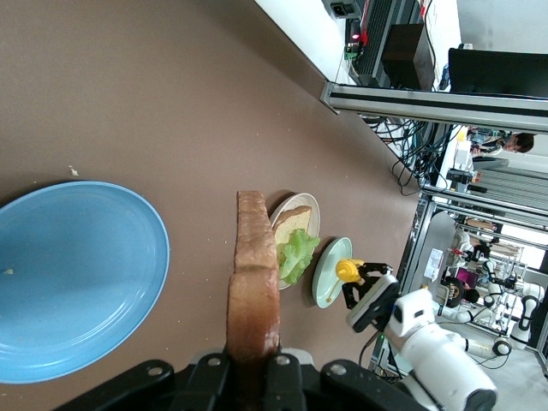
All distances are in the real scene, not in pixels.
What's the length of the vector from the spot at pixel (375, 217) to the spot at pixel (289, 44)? Straight line: 77 cm.
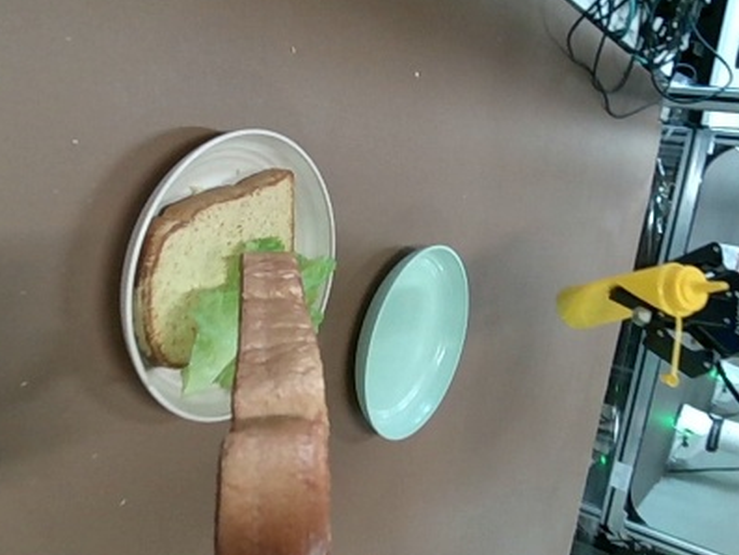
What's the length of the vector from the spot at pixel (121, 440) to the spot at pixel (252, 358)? Straight line: 33 cm.
